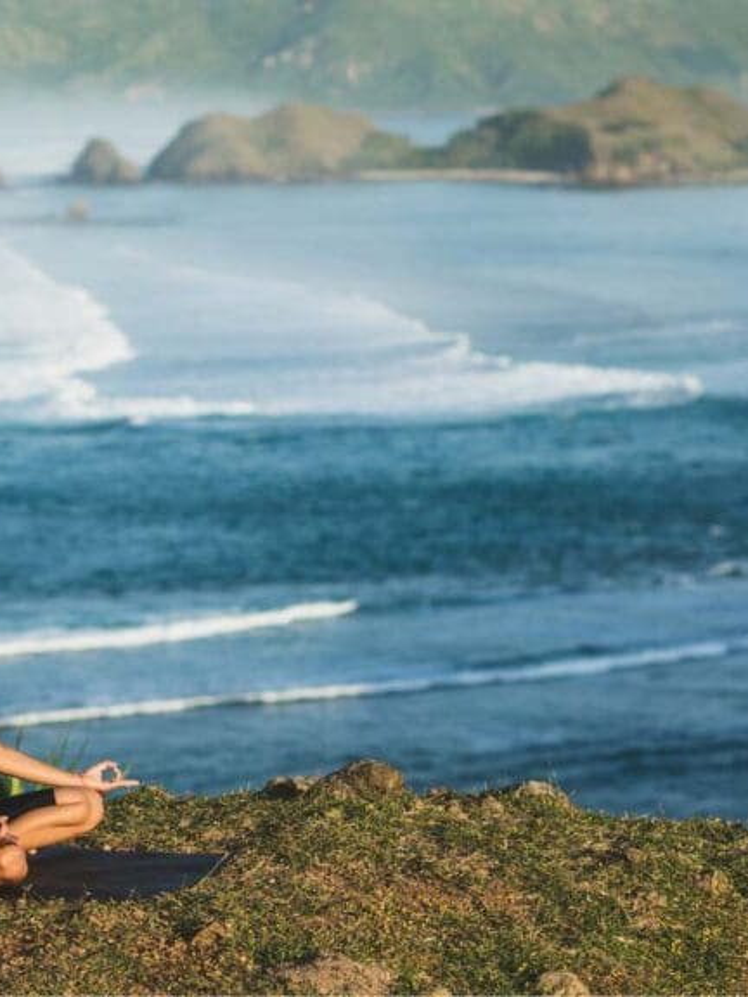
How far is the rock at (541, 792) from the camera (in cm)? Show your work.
Opposite edges: (517, 788), (570, 801)
Real size ≈ 24.2 cm
Size in pixels = √((570 − 517)² + (801 − 788)²) = 55 px
Focal length ≈ 2280 px
Depth = focal length × real size ÷ size in pixels = 2280 × 24.2 ÷ 55 = 1003.2 cm
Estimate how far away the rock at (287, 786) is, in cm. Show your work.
Opposite edges: (259, 788), (314, 787)
Real size ≈ 24.2 cm
Size in pixels = √((314 − 259)² + (788 − 787)²) = 55 px
Depth = focal length × real size ÷ size in pixels = 2280 × 24.2 ÷ 55 = 1003.2 cm
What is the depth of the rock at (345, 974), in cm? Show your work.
Opposite edges: (283, 976), (394, 976)
Real size ≈ 35.3 cm
Size in pixels = 394 − 283 = 111 px
Depth = focal length × real size ÷ size in pixels = 2280 × 35.3 ÷ 111 = 725.1 cm
